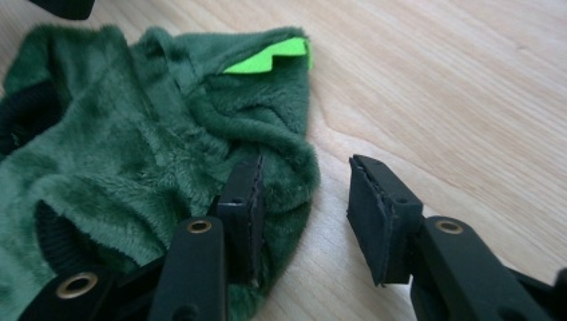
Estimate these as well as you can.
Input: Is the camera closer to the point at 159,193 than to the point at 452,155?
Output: Yes.
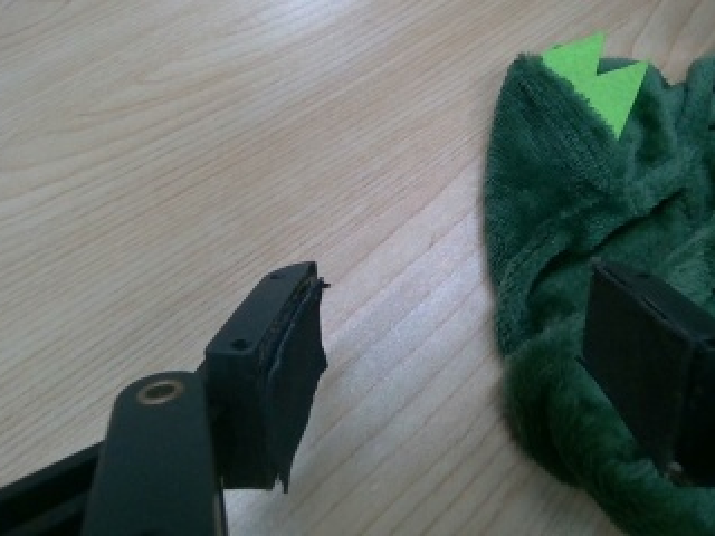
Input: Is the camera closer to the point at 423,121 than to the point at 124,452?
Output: No.
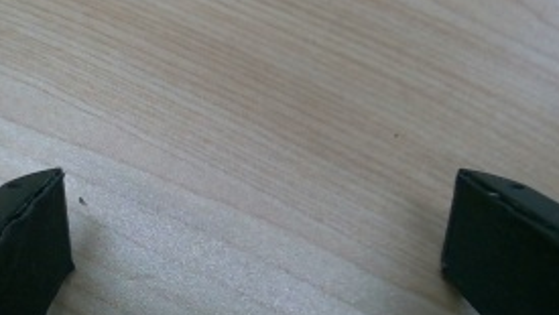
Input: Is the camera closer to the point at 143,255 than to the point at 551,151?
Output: Yes.
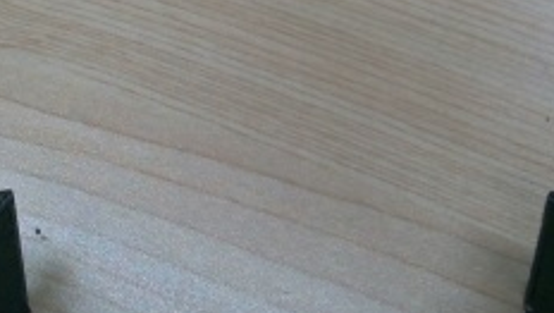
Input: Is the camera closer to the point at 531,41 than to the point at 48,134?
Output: No.
